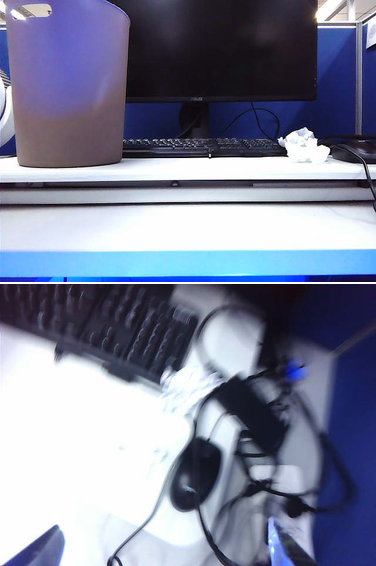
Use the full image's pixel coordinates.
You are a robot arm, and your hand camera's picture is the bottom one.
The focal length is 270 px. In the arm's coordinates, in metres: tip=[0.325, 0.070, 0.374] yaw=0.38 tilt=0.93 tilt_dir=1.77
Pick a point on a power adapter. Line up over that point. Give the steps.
Power adapter: pixel (252, 410)
Spot straight below the gripper: (136, 524)
Error right in the image ~ 0.168 m
Error up in the image ~ 0.178 m
Image right, in the arm's axes = (cos(yaw), sin(yaw)) = (cos(0.38), sin(0.38)) = (0.929, 0.371)
Image up, in the arm's axes = (-sin(yaw), cos(yaw)) = (-0.371, 0.929)
Move = error right * image right + error up * image up = 0.168 * (0.929, 0.371) + 0.178 * (-0.371, 0.929) = (0.090, 0.228) m
Target = tip + move = (0.325, 0.070) + (0.090, 0.228) = (0.415, 0.298) m
Length of the move = sqrt(0.090**2 + 0.228**2) = 0.245 m
Already lined up (within 0.02 m)? 0.245 >= 0.02, so no
